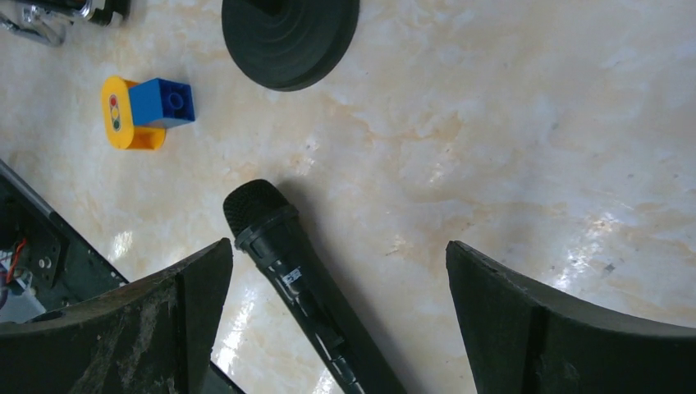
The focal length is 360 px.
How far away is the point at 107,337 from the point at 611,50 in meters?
0.240

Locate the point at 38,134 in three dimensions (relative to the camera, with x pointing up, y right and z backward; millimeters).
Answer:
(77, -367, -416)

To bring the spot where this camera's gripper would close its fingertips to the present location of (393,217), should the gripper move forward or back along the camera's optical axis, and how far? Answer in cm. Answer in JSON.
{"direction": "forward", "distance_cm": 9.1}

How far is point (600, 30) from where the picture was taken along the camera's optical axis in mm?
183

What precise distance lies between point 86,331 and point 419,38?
0.221 m

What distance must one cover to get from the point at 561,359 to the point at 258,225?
190 millimetres

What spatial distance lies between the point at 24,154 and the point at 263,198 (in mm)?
397

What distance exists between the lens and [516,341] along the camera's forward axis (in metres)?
0.089

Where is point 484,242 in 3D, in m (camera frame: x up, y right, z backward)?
(-0.026, 0.084, -0.217)

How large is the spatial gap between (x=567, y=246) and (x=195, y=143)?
0.291 meters

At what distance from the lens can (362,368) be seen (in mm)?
225

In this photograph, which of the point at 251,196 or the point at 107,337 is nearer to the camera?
the point at 107,337

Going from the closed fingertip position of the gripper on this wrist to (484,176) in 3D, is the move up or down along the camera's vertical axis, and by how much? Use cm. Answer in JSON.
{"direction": "up", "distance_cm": 3.4}

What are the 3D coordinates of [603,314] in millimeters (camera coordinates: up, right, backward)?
(-25, 56, -77)

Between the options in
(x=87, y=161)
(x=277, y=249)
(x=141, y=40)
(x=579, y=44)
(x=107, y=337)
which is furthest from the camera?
(x=87, y=161)

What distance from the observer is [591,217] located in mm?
192

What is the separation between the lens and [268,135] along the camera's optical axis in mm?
277

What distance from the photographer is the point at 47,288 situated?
16.56 inches

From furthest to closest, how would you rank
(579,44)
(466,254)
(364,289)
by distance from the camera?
(364,289)
(579,44)
(466,254)

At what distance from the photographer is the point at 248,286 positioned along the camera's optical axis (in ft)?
0.984

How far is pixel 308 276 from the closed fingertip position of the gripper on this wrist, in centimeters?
9.2

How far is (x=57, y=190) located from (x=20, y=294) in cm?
15.9

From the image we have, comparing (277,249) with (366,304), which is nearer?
(277,249)

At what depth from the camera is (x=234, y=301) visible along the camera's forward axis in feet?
1.011

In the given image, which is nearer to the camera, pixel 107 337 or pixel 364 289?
pixel 107 337

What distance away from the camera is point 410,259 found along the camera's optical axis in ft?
0.780

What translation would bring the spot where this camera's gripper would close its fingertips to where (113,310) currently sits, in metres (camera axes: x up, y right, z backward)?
(-0.004, -0.047, 0.073)
